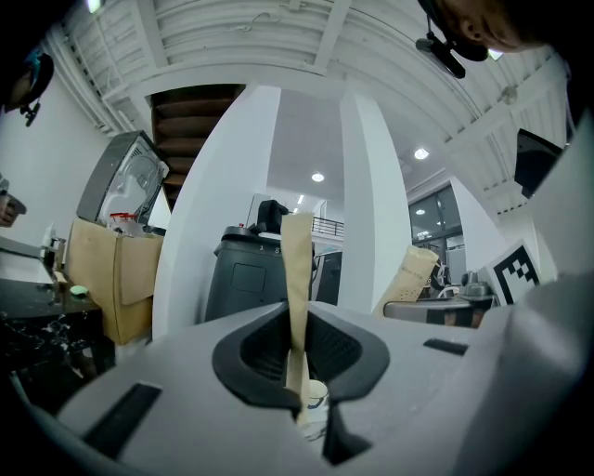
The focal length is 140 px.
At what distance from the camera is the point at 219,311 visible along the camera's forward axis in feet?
1.852

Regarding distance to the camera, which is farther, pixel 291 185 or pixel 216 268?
pixel 291 185

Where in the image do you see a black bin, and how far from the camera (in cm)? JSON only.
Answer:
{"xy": [246, 279], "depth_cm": 62.0}

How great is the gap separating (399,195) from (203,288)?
1.194m

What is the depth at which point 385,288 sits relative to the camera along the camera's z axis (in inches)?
16.18

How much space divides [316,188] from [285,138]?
2613mm

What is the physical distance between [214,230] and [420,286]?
3.386ft

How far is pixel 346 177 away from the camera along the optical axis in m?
0.743

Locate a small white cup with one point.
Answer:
[316, 402]

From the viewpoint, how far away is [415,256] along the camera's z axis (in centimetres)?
15.5

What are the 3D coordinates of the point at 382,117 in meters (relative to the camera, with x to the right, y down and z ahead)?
(0.573, -0.798, 0.674)

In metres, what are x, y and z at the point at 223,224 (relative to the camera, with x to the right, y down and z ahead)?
(-0.570, -0.097, 1.006)

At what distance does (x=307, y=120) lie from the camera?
359.6 cm

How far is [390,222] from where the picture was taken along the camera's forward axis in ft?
1.548

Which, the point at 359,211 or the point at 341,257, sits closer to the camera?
the point at 359,211

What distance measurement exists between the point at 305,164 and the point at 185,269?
5.485m

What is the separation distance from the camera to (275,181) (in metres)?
6.093

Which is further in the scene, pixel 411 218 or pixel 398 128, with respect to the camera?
pixel 411 218

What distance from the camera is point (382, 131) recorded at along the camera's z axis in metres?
0.619
